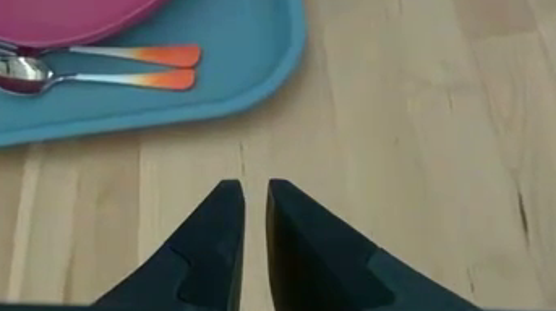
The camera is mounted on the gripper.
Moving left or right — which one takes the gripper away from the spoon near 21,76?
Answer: right
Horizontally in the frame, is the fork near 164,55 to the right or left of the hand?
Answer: left
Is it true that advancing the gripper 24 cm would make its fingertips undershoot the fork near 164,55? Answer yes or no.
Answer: yes
